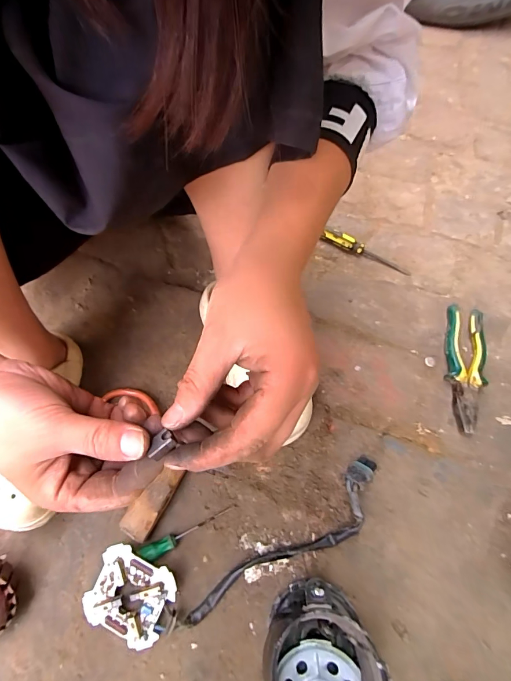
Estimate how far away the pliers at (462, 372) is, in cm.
50.9
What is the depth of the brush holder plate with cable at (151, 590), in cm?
40.8
